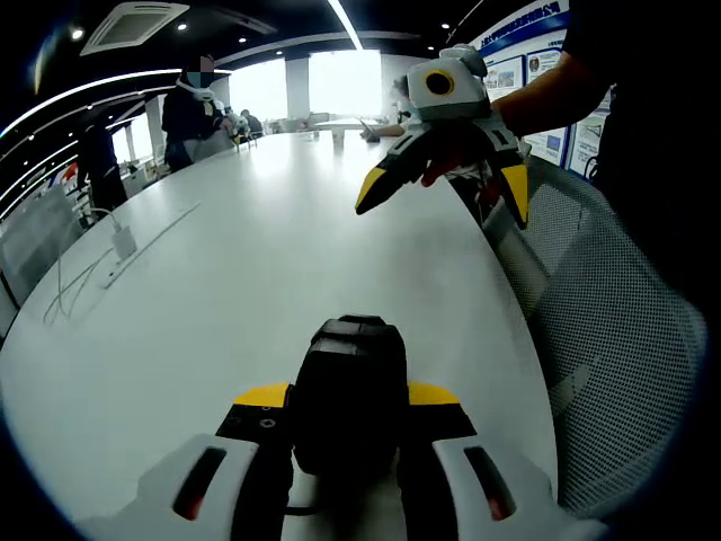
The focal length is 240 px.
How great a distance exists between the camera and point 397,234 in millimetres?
326

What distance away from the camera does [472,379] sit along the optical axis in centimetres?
16.1

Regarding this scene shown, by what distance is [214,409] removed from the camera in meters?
0.133

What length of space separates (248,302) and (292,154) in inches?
30.93

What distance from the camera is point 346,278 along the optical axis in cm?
25.2

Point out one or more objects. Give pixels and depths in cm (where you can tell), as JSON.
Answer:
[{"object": "tape measure", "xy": [350, 389], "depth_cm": 7.7}, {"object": "mesh chair", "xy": [608, 360]}]

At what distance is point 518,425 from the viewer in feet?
0.402

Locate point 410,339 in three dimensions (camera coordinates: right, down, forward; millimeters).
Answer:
(48, 57, 193)

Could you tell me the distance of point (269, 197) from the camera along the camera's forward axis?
0.445 meters

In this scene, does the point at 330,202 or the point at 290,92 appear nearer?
the point at 330,202

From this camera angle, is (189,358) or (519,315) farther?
(519,315)

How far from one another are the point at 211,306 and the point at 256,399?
0.168 m

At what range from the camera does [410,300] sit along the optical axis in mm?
229

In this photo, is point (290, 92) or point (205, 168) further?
point (290, 92)

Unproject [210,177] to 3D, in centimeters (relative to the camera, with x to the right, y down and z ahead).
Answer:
(-48.8, -32.4, 64.8)

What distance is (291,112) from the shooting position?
4.553m

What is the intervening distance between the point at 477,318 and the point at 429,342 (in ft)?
0.202

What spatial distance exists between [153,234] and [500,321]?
1.899ft
